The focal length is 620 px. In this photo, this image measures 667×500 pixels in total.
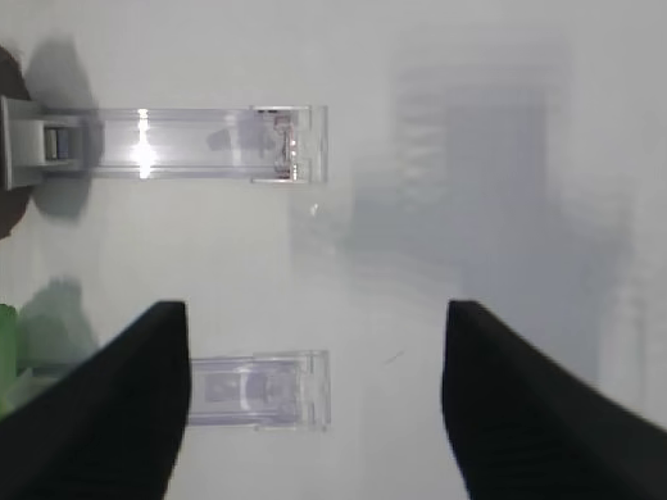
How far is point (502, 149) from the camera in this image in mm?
313

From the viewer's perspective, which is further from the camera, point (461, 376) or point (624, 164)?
point (624, 164)

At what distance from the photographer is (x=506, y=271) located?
0.323 metres

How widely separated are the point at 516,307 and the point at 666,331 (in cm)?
7.9

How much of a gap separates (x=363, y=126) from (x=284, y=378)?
0.135 m

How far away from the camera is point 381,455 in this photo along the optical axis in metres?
0.334

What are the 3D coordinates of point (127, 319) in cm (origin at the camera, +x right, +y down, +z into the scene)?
(-10.4, 3.5, 31.6)

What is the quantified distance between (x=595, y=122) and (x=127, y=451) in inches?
11.49

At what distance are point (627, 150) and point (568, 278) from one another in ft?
0.231

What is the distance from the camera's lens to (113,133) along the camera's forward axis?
11.87 inches

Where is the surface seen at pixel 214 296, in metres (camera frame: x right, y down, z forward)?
(-0.060, 0.024, 0.317)

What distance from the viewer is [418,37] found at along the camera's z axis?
0.993 ft

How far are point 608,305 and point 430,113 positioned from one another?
13.5 cm

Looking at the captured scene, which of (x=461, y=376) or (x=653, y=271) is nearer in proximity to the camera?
(x=461, y=376)

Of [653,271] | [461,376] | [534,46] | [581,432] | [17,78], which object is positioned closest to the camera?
[581,432]

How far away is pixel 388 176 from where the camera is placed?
0.312 metres

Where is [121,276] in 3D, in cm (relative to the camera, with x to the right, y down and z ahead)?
(-10.6, 1.3, 31.2)

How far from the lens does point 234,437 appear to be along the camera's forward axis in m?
0.328

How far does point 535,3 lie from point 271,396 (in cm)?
23.6

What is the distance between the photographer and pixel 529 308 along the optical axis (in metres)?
0.326

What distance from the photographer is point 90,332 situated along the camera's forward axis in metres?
0.316

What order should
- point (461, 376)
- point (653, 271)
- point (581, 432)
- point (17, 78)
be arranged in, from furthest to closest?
point (653, 271) > point (17, 78) > point (461, 376) > point (581, 432)

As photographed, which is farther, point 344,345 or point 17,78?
point 344,345
